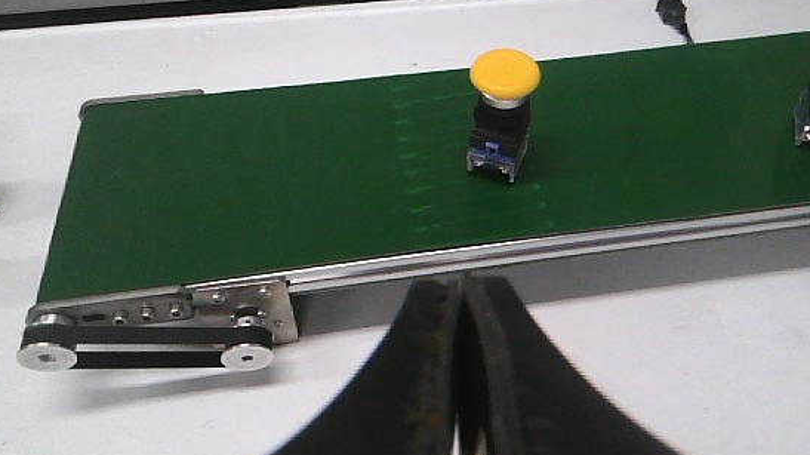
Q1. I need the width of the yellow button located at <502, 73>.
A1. 3.7 cm

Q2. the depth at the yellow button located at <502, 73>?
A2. 38.1 cm

